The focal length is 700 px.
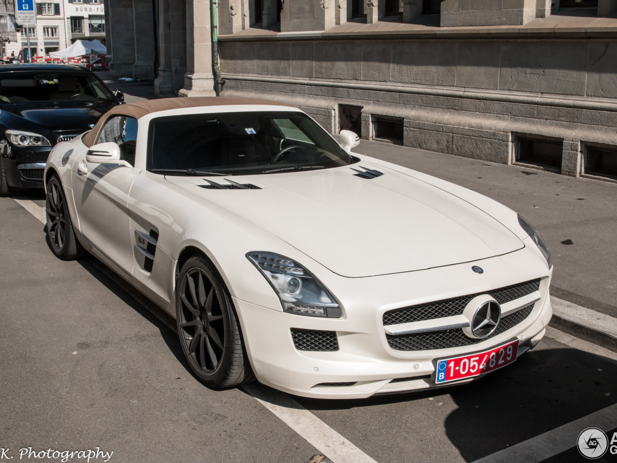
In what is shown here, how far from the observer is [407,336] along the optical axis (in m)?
3.26

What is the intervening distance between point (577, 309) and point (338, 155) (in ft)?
6.59

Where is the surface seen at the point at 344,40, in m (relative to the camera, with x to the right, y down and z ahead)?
(0.69, -3.63, 13.24)

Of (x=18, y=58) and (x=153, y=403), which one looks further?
(x=18, y=58)

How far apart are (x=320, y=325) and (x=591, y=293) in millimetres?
2783

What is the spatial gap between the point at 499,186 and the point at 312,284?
6019mm

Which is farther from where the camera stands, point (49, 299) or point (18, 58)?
point (18, 58)

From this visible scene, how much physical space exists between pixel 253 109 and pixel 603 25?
573 cm

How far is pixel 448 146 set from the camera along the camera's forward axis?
1095cm

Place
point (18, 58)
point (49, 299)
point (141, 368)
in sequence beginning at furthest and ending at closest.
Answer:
point (18, 58)
point (49, 299)
point (141, 368)

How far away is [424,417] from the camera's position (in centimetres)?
350

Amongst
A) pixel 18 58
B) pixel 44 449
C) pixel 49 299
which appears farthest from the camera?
pixel 18 58

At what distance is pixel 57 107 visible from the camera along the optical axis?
8967mm

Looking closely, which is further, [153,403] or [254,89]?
[254,89]

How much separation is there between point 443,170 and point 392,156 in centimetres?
136

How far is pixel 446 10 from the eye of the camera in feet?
35.6

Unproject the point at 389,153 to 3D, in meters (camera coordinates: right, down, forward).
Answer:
(1.30, -1.26, 11.23)

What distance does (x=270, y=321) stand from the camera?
3.26 metres

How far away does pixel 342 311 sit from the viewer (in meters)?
3.16

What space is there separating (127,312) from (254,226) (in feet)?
5.54

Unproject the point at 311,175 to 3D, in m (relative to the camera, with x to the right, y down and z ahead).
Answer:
(0.02, -0.38, 4.71)

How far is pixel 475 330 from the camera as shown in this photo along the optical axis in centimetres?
334

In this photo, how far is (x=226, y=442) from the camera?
10.6ft
